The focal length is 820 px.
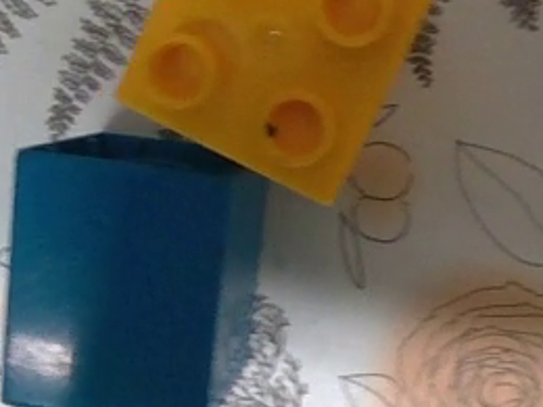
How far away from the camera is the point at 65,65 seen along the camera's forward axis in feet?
0.480

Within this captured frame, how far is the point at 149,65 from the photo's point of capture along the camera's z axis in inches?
4.00

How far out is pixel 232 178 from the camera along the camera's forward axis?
11.4cm

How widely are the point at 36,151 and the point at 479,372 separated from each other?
0.082 metres

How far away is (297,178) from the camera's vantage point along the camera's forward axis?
10.2 cm

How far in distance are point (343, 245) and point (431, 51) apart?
0.120 ft

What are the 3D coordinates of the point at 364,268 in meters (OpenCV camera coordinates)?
(0.016, 0.011, 0.143)

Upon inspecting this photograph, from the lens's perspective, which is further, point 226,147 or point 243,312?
point 243,312

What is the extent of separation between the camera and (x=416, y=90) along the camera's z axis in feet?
0.447

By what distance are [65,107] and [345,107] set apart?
0.067 m

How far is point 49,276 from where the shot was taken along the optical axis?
11.9 cm

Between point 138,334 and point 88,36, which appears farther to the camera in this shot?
point 88,36

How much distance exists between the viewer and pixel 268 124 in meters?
0.100

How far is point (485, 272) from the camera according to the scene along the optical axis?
139 millimetres

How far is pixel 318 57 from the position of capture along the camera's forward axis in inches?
3.89

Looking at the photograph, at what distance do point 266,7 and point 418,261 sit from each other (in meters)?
0.060

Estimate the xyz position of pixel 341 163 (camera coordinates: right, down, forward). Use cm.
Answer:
(0.9, -0.5, 10.2)

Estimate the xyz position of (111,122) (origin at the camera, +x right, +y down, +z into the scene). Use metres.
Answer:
(-0.028, -0.015, 0.147)

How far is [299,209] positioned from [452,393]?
4.2cm

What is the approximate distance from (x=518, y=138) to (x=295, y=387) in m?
0.059
